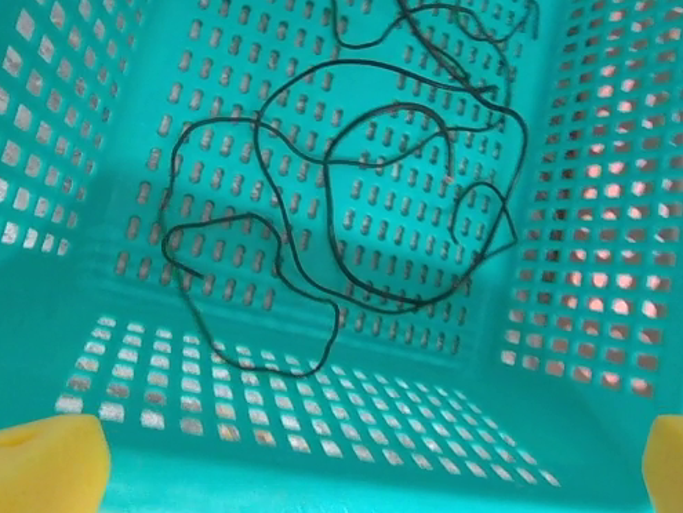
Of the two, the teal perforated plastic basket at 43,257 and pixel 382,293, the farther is pixel 382,293.
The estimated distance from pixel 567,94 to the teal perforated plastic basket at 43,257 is 25.3 cm.
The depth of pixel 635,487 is 19.1 cm.
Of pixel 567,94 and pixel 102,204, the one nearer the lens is pixel 102,204.
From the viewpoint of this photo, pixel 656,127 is 23.1 cm away.
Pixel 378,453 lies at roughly 17.0 cm from the camera.
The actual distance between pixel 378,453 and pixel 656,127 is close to 18.5 cm.
